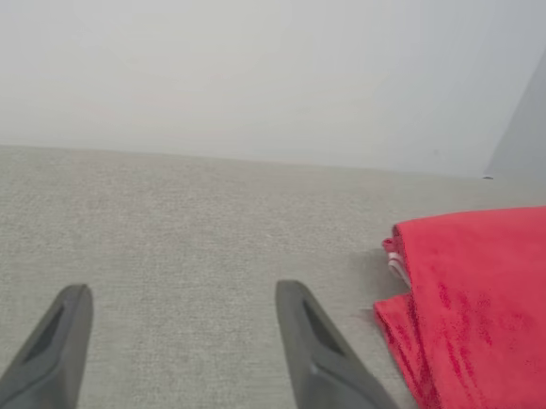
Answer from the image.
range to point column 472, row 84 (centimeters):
74.8
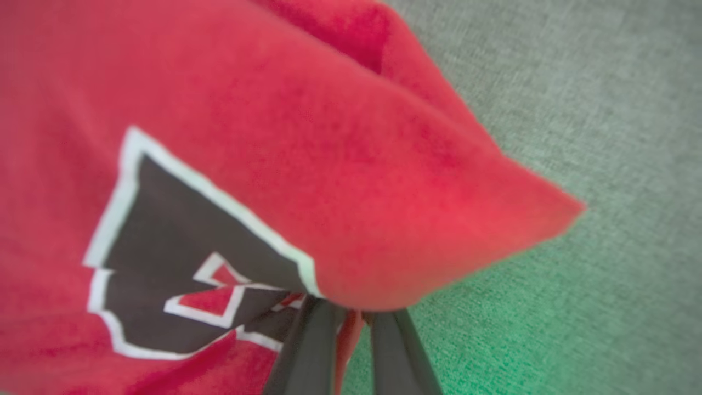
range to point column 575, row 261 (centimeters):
6.8
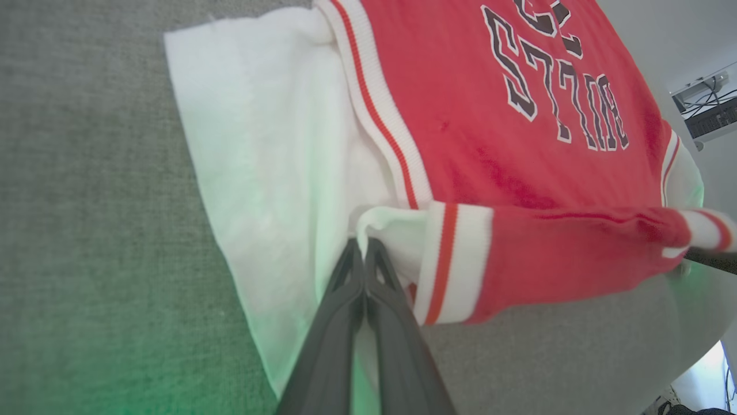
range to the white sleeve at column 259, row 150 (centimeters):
8.2
